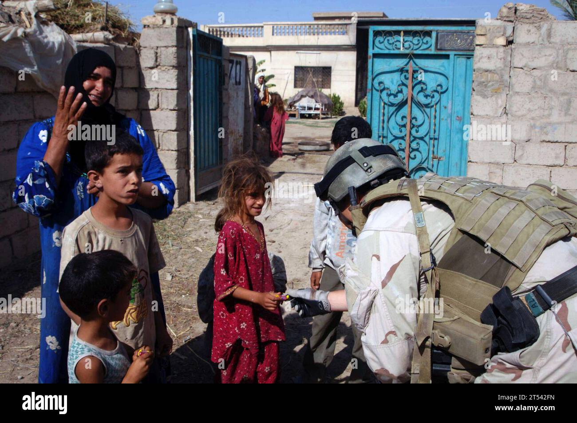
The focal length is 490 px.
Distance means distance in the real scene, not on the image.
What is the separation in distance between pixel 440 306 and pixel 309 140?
14.8m

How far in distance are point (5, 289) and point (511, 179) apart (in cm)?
566

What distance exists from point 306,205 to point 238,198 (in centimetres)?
522

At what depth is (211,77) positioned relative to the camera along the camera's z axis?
27.4 feet

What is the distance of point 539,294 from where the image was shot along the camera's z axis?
5.16 ft

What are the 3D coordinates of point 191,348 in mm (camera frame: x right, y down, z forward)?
(-761, 1081, 3891)

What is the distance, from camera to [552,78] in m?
5.62

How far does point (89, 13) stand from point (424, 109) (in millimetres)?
4684

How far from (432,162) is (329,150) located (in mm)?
7451

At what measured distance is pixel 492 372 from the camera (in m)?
1.68

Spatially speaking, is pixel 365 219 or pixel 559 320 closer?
pixel 559 320

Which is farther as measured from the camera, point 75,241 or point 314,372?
point 314,372

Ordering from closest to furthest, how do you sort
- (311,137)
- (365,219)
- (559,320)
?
(559,320)
(365,219)
(311,137)

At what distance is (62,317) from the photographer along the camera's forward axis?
239 centimetres

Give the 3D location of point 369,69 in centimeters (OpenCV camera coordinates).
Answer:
(108, -189, 659)

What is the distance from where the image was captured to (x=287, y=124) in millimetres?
20953

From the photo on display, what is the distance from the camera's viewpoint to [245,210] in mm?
2801

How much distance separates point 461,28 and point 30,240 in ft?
18.8

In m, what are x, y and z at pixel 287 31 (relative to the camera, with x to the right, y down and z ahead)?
(-0.04, -10.17, 27.86)

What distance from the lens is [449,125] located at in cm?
660

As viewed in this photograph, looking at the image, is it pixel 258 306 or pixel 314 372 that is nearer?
pixel 258 306

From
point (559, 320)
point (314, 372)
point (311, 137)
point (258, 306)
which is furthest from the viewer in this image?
point (311, 137)

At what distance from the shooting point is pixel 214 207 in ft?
25.3
